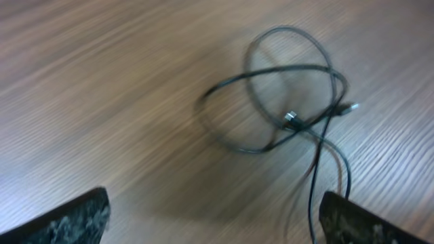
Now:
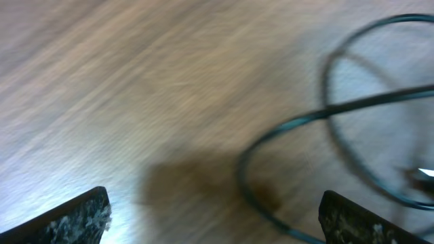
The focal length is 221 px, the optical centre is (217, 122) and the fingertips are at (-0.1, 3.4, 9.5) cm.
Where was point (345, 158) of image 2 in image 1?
[253, 101]
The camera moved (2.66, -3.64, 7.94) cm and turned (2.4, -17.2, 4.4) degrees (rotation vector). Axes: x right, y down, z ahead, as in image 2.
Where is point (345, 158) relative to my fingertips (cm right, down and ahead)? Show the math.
Match in image 1: (253, 101)
Lens distortion: small
With the camera's turn undone = (253, 101) rotated by (-2.4, 17.2, -4.4) degrees = (325, 103)
Disparity in y = 103 - 158 = -55 px
Pixels from centre = 103 - 122 = -19 px
Depth = (focal length * move down - pixels from centre * move ahead) / disparity = (221 * (-3.64) - (-19) * 7.94) / (-55) = (-804.44 - (-150.86)) / (-55) = -653.58 / (-55) = 11.9 cm
Right of the camera = (x - centre x) * depth / focal length = (345 - 217) * 11.9 / 221 = 6.9 cm
Down from the camera = (y - centre y) * depth / focal length = (158 - 122) * 11.9 / 221 = 1.9 cm
Offset = (right, down, depth) - fingertips = (6.9, 1.9, 11.9) - (-0.1, 3.4, 9.5) = (7.0, -1.5, 2.4) cm
Is that point where the fingertips would close? no
